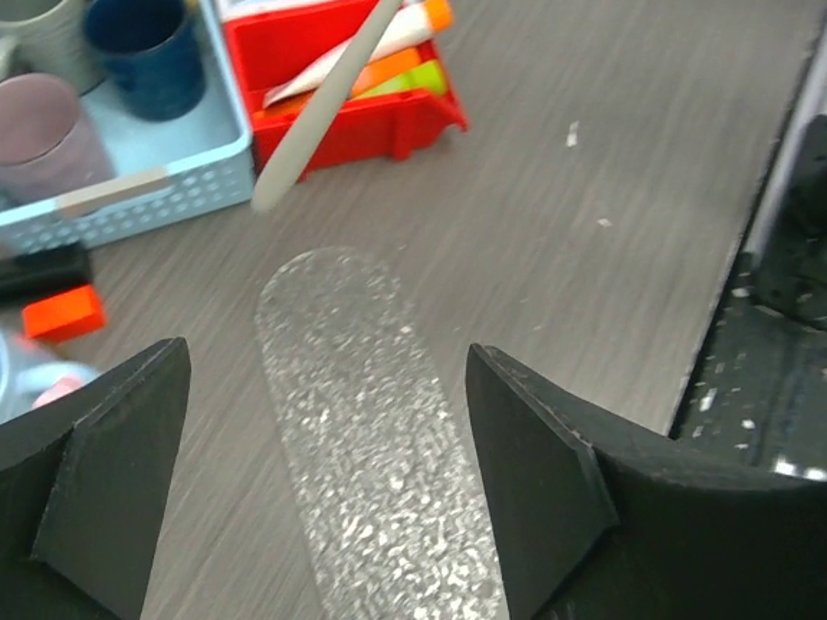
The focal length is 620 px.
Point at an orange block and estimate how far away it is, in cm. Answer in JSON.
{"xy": [66, 317], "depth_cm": 45.4}
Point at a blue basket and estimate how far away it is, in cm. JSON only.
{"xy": [184, 166], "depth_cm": 43.7}
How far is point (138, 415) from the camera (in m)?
0.112
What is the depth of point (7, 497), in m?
0.068
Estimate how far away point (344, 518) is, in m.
0.408
